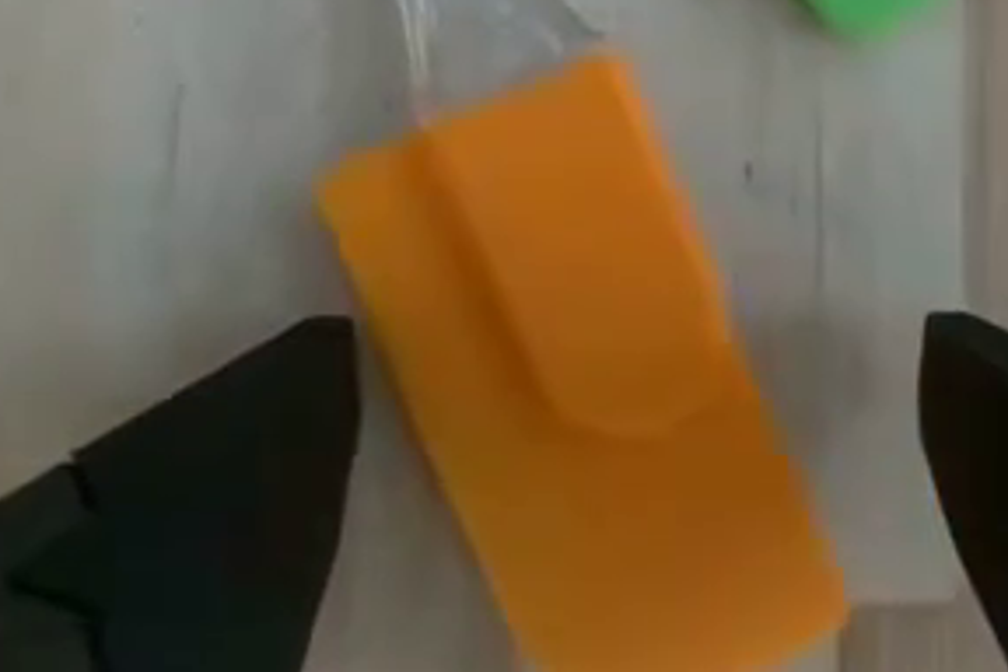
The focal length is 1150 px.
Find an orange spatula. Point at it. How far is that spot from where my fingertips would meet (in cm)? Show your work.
Where the fingertips would meet: pixel (670, 379), depth ≈ 10.9 cm
Orange spatula: pixel (519, 246), depth ≈ 10.5 cm
Ahead = object depth − fingertip depth = 10.5 − 10.9 = -0.4 cm
Right of the fingertips ≈ -1.4 cm
Down from the fingertips ≈ -1.3 cm
Total distance = √(ahead² + right² + down²) = √((-0.4)² + (-1.4)² + (-1.3)²) = 2.0 cm
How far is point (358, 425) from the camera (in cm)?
10.7
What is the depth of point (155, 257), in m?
0.107
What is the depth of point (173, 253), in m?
0.107
